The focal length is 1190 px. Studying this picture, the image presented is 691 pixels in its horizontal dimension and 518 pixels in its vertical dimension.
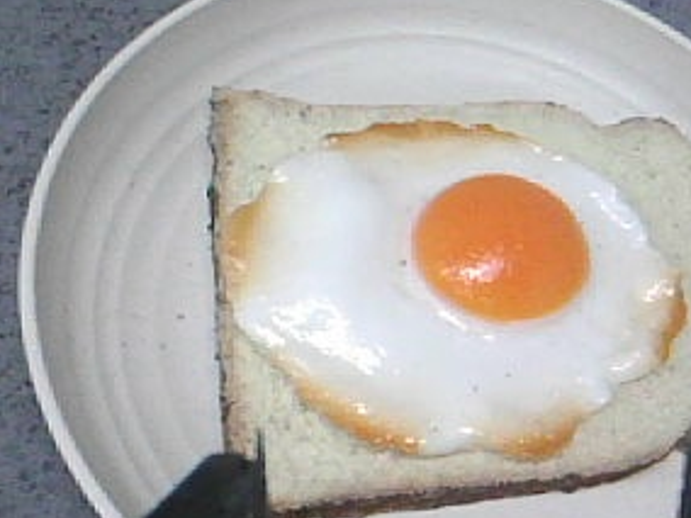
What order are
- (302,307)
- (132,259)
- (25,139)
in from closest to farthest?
(302,307), (132,259), (25,139)

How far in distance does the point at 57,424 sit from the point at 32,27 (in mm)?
129

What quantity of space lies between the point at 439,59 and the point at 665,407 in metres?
0.12

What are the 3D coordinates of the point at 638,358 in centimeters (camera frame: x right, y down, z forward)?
(6.8, 2.3, 27.1)

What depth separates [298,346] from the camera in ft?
0.85

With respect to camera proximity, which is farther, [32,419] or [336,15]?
[336,15]

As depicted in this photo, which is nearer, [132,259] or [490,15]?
[132,259]

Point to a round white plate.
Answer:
(125, 239)

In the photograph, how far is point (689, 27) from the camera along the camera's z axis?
1.181ft

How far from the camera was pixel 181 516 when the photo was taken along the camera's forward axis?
3.99 inches

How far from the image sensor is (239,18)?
309 mm

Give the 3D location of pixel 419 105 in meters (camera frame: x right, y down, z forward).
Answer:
(0.019, -0.039, 0.304)

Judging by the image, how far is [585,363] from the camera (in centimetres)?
26.7

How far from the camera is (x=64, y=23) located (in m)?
0.33

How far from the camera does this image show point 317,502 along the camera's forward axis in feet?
0.82

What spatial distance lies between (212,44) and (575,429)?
132 millimetres

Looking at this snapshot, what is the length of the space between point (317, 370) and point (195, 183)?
0.223 feet

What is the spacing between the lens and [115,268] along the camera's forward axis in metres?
0.28
